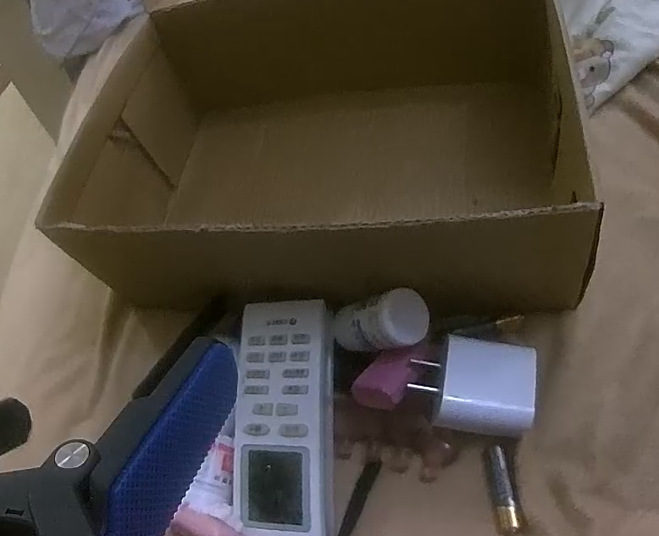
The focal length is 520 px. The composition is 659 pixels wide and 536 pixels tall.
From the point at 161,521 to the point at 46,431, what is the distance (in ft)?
0.965

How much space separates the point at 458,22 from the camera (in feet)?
0.996

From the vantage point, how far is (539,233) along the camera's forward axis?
7.33 inches

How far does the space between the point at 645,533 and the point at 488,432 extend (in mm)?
88

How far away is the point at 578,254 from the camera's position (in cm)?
19.7

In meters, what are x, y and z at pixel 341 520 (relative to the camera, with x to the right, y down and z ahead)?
(0.000, 0.122, 0.232)

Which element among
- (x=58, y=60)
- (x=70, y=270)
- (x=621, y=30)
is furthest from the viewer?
(x=58, y=60)

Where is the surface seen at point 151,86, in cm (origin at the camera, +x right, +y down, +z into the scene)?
(-13.8, -12.6, 35.6)

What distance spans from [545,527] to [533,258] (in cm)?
12.2

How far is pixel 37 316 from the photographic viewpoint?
1.222ft

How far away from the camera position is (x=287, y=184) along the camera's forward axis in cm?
35.8

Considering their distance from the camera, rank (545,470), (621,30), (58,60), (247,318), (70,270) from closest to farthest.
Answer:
(545,470), (247,318), (621,30), (70,270), (58,60)

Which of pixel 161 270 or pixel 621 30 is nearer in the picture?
pixel 161 270

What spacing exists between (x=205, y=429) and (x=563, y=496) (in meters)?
0.175

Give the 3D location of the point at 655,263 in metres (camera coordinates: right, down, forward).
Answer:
(0.174, 0.002, 0.242)

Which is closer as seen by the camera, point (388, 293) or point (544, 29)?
point (388, 293)

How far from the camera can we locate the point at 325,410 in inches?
9.52

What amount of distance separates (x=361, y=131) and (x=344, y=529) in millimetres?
259

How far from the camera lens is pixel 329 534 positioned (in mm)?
221

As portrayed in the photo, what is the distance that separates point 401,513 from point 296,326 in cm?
10.3

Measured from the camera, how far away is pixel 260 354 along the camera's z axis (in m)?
0.259

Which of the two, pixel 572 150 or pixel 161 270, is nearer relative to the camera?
pixel 572 150

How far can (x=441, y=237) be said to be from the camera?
197 millimetres
